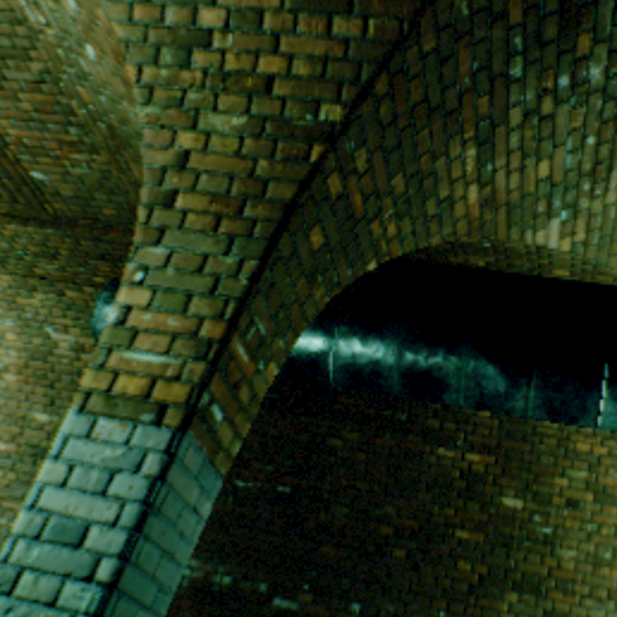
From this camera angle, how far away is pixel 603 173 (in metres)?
4.34

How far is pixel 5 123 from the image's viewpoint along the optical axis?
6147mm

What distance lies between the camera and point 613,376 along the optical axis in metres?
5.09

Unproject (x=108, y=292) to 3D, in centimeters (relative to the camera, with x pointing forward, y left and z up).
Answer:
(653, 153, 13)

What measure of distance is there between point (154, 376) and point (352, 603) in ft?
16.4

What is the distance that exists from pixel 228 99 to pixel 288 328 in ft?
3.40

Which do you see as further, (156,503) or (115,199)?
(115,199)

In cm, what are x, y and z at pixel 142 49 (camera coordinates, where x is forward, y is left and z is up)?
(360, 71, 116)

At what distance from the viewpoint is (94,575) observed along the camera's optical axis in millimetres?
2642

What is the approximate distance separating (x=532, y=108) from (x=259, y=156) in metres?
1.50

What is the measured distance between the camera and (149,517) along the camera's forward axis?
8.97 ft

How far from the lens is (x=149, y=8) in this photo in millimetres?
3581

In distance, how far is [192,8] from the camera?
351 cm

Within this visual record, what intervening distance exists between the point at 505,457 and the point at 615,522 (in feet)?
3.79

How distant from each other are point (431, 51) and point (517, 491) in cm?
485

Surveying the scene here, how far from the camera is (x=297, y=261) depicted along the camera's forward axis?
3.38 meters

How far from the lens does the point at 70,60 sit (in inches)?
207

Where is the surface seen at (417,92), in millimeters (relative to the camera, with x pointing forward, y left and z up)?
(3418, -512, 979)

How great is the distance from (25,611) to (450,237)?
277 cm

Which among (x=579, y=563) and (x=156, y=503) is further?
(x=579, y=563)
